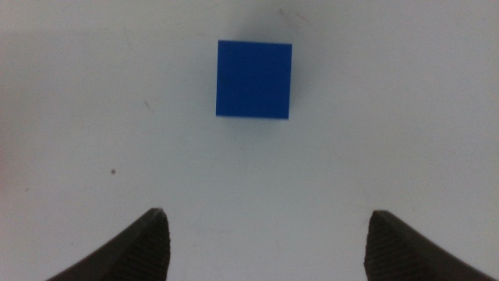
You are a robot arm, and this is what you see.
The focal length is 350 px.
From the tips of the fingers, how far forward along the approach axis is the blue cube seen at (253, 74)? Close to 0.135 metres.
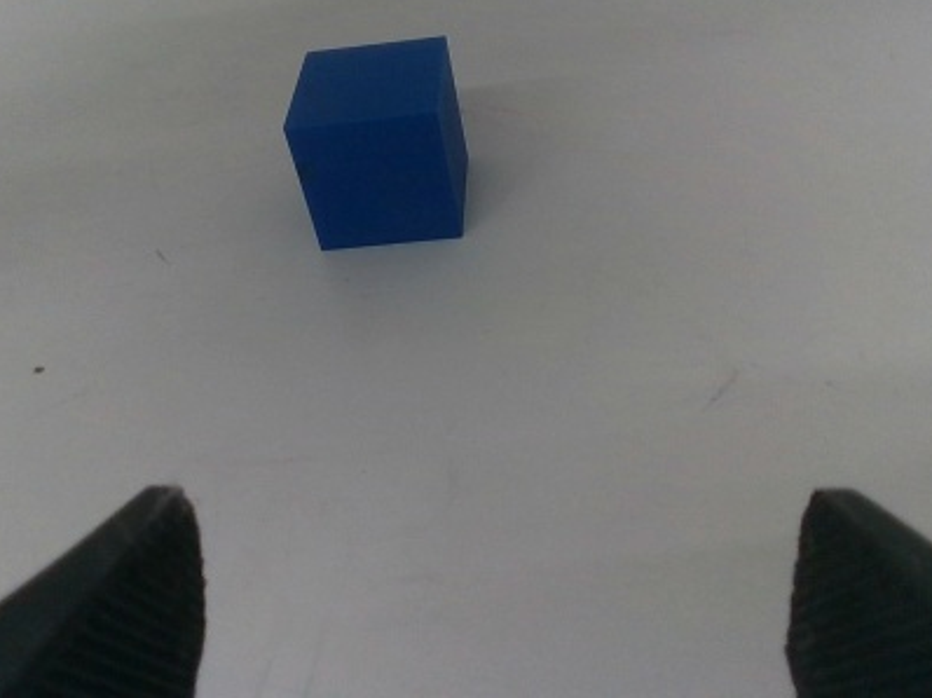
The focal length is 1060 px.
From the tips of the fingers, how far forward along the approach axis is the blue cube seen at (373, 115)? Close to 0.230 metres.
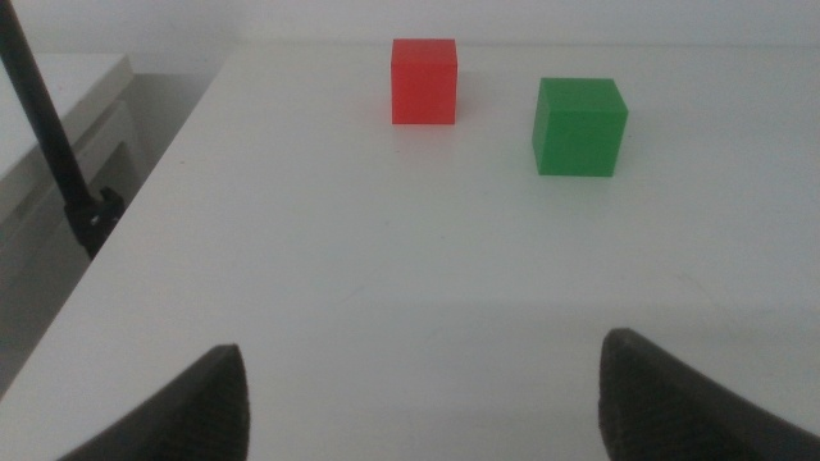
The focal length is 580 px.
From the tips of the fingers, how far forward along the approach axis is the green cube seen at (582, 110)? Close to 0.275 metres.
